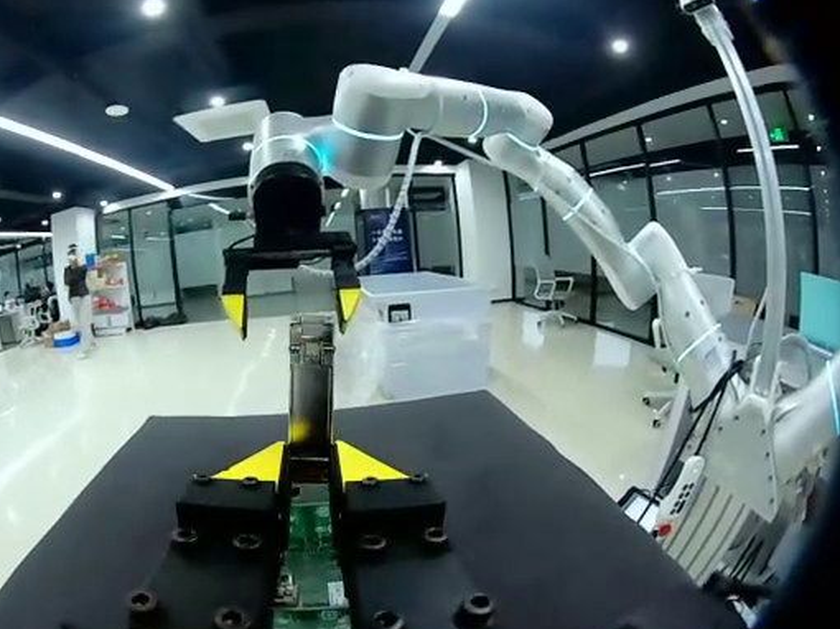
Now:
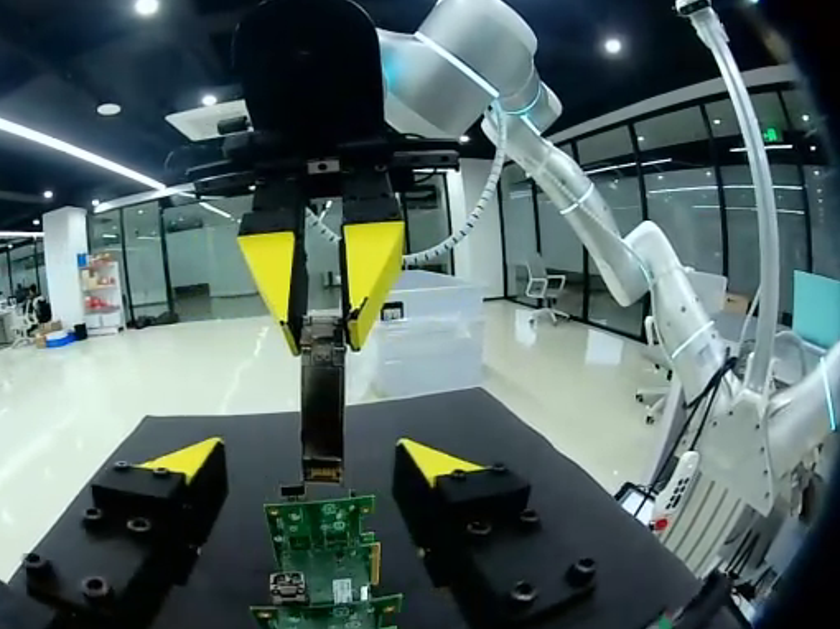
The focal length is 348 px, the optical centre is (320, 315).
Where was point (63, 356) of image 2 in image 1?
[70, 356]
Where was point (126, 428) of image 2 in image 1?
[130, 428]
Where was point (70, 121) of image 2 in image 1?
[77, 121]
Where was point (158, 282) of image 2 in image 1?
[167, 283]
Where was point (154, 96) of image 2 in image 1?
[161, 97]
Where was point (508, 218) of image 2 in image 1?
[516, 219]
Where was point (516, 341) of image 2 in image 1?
[523, 343]
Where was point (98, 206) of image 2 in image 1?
[106, 207]
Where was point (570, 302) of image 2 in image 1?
[578, 304]
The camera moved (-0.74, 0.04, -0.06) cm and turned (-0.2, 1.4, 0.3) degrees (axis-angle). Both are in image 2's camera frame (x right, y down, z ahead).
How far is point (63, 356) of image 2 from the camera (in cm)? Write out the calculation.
Match in image 1: (70, 356)
Lens distortion: too large to triangulate
Estimated depth ~ 402.9 cm
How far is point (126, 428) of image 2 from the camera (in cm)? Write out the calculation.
Match in image 1: (130, 428)
Lens distortion: too large to triangulate
Estimated depth ~ 212.0 cm
